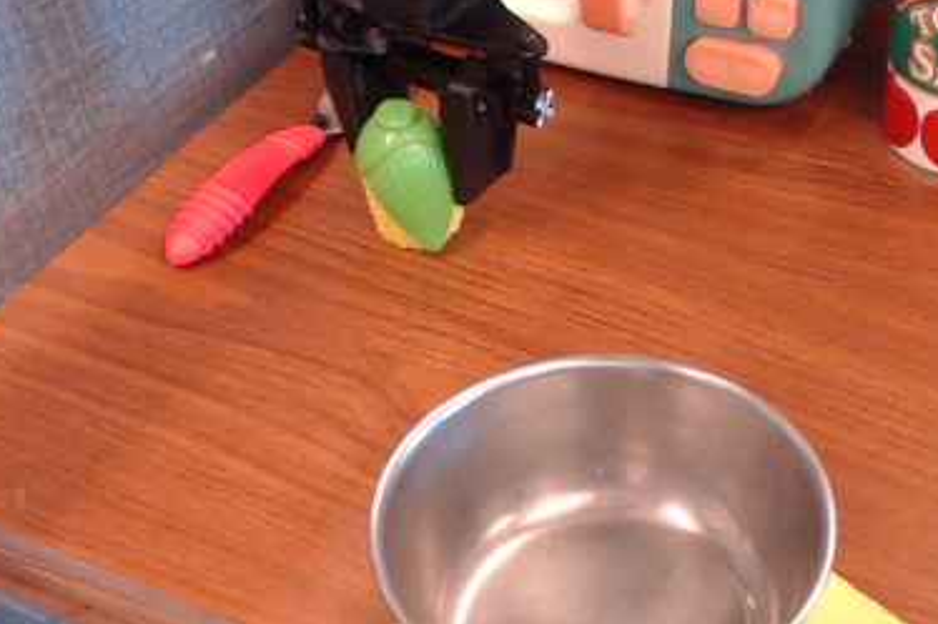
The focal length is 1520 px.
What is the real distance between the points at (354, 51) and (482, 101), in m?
0.054
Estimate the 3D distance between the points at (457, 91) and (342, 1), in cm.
5.1
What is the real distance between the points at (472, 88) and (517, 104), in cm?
1.5
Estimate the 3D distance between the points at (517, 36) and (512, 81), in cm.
1.8
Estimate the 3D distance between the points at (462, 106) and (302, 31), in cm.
7.7
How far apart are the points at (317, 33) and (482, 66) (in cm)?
6.5
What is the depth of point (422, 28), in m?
0.492
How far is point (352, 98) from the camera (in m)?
0.528
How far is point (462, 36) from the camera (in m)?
0.490
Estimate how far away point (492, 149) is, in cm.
53.3
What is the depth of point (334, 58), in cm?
51.9
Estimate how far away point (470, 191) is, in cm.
52.8
